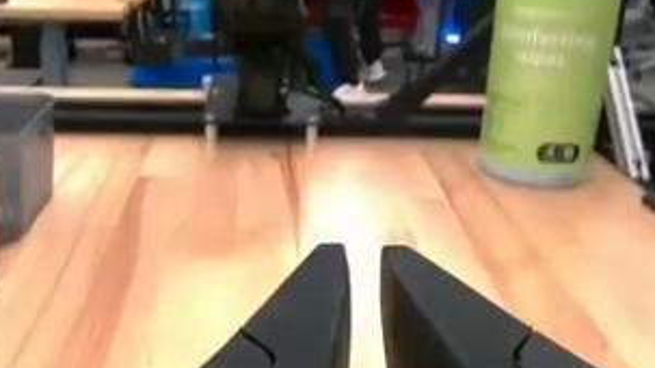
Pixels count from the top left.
1. How far is the point at (645, 234) from me, looking through this camera?
About 58.1 centimeters.
2. In terms of distance from the camera, by what margin does the point at (96, 115) exceed the point at (558, 353)?
About 68.7 centimeters.
3. Which one is closer to the lens, the point at (195, 124) or the point at (351, 16), in this image?
The point at (351, 16).
4. So how far away from us is the point at (627, 226) in this picture?
About 59.3 centimeters.
5. Judge whether the point at (602, 288) lies more than 20 centimeters away from the camera. Reply YES or NO.
YES.
6. Measure the point at (96, 115) to the point at (602, 288), straight line.
About 53.8 centimeters.
